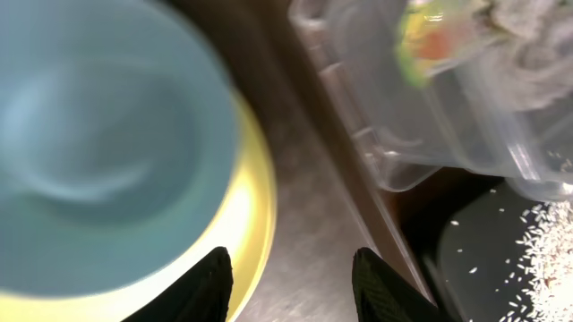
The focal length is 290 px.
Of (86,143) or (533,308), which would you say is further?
(533,308)

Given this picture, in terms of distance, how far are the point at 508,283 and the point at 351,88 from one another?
192 millimetres

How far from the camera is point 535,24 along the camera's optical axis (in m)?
0.177

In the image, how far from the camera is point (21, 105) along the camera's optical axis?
14.2 cm

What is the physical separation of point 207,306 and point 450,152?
0.181m

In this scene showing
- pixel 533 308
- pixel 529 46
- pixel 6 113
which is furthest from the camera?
pixel 533 308

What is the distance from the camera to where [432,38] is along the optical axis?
174 mm

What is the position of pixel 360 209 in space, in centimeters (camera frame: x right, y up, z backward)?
(4.6, -3.1, -18.7)

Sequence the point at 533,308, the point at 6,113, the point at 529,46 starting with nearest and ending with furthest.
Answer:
the point at 6,113, the point at 529,46, the point at 533,308

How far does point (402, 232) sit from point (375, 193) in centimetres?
3.2

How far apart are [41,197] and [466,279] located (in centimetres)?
26.9

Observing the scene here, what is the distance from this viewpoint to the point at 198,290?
0.070 m

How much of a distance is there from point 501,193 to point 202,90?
22.4 cm

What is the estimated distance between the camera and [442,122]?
0.617 ft

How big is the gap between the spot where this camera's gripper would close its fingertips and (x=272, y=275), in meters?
0.086

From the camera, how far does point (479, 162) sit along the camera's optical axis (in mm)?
198

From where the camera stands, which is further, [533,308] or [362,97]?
[533,308]

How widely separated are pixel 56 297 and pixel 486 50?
11.08 inches

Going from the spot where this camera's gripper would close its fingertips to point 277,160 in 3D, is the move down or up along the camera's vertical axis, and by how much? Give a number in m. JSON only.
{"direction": "up", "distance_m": 0.034}

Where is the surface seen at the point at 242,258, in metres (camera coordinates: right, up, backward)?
(-0.025, -0.053, -0.158)

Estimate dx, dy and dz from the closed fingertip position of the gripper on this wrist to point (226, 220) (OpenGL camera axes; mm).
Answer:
(-33, 1, -65)

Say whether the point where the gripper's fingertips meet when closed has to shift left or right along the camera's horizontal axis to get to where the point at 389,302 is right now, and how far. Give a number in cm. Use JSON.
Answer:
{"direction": "right", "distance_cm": 2.3}

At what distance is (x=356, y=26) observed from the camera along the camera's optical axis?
0.598 feet

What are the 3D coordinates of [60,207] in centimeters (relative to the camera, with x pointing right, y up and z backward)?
(-11.7, -2.4, -14.7)

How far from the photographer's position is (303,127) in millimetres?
179

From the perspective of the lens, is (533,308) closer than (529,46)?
No

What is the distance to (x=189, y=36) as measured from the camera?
6.11 inches
